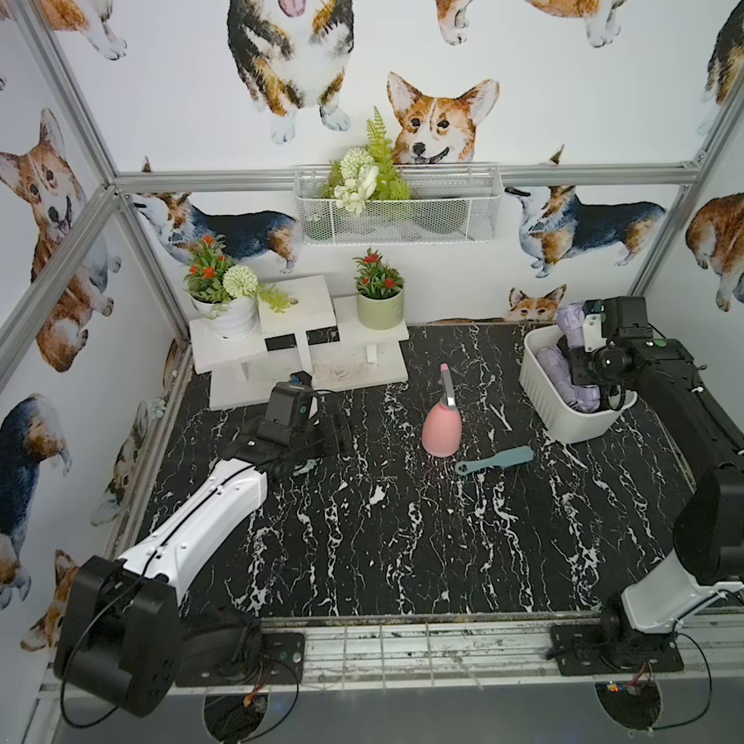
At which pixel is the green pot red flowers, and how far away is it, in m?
(380, 288), 0.926 m
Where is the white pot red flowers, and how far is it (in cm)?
(227, 296), 89.8 cm
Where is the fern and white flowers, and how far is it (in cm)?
(362, 176), 80.5 cm
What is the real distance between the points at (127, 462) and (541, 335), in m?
0.955
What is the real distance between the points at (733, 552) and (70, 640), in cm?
64.3
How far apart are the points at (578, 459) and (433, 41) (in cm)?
84.1
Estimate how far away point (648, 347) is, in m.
0.625
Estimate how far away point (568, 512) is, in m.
0.917
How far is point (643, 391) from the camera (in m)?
0.615
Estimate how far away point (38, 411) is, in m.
0.738
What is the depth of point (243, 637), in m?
0.646
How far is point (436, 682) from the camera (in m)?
0.742
